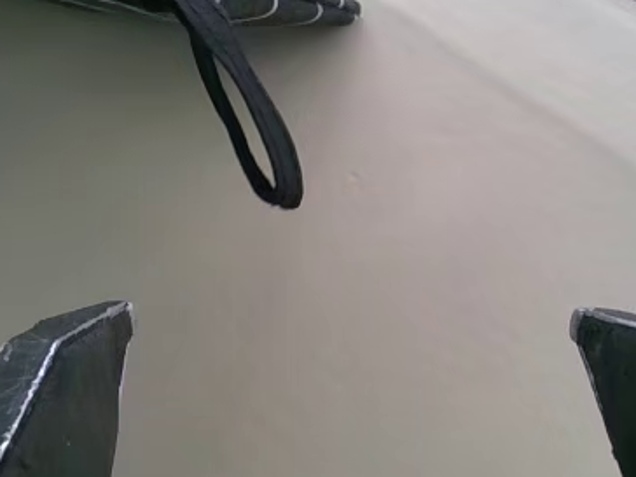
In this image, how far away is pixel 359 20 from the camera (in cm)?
24.1

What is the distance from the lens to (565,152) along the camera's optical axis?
0.661 feet

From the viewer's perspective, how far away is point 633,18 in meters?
0.223

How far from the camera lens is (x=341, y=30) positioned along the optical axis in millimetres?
238

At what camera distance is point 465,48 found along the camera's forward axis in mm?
228

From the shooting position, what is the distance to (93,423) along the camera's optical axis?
8.2 centimetres

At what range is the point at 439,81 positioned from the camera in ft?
0.728

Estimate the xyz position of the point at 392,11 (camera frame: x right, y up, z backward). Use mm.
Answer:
(26, 79, -241)

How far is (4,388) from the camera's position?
0.221 feet

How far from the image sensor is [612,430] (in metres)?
0.091
